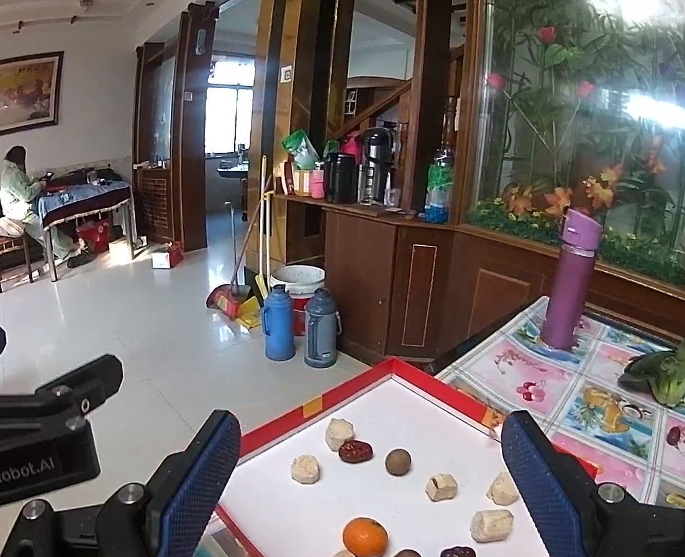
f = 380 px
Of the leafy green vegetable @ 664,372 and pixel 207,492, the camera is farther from the leafy green vegetable @ 664,372.
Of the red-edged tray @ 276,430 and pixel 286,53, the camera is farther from pixel 286,53.
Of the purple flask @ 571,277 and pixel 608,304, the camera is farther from pixel 608,304.
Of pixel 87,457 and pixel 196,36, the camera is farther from pixel 196,36.
